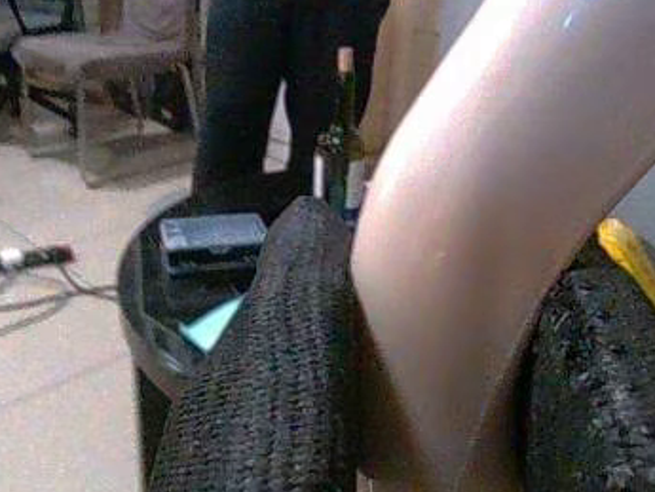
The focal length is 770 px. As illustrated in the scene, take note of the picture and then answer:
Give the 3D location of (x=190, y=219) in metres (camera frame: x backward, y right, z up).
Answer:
(-1.054, -0.185, 0.038)

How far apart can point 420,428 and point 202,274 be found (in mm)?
926

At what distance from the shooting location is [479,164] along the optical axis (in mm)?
71

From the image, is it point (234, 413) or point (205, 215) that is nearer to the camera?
point (234, 413)

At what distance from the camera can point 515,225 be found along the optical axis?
7.1 centimetres

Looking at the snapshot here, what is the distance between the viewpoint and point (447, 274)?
7.3cm

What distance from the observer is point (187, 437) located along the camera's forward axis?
0.211ft

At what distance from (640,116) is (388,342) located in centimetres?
3.2

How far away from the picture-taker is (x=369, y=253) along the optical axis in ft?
0.256

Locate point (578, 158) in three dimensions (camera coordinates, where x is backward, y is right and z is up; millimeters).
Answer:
(-69, 23, 8)

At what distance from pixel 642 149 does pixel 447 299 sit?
2.3 centimetres

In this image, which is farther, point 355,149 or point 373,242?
point 355,149

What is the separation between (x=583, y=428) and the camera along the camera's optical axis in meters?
0.063

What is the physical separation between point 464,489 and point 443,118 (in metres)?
0.038

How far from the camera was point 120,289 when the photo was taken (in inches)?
37.73

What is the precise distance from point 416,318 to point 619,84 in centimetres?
2.9

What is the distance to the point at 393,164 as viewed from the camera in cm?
7.8

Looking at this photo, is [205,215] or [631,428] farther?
[205,215]

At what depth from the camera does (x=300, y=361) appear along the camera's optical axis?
6.5 centimetres

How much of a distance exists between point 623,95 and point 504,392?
31mm

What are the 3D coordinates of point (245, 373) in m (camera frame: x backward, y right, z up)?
(-0.066, -0.007, -0.010)
